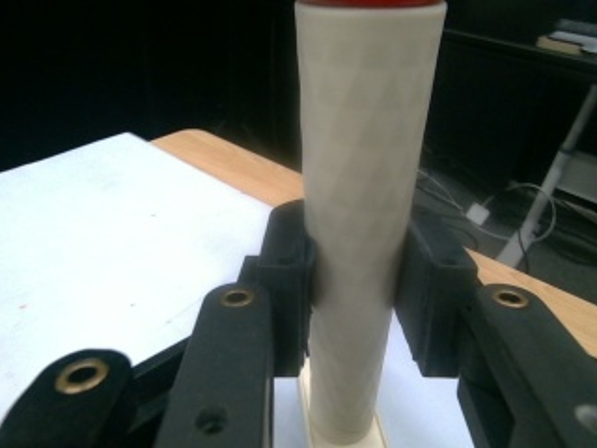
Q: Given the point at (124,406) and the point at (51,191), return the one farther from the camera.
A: The point at (51,191).
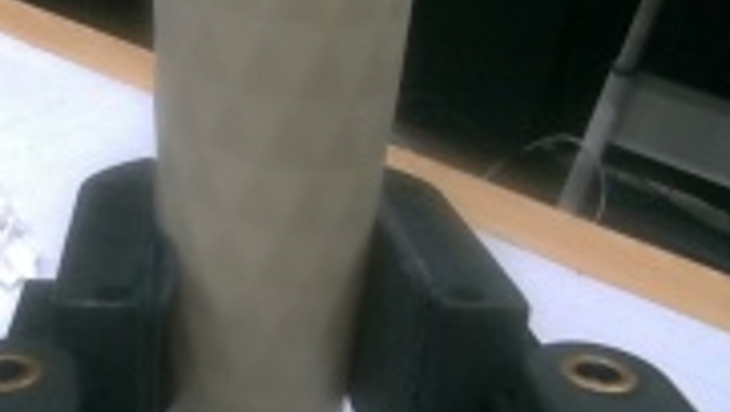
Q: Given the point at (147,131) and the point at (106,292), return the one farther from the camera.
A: The point at (147,131).
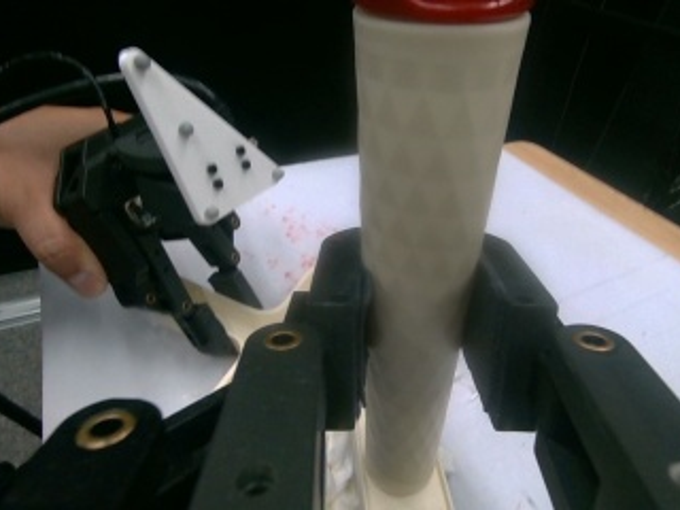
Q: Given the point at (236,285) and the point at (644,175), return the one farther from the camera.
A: The point at (644,175).
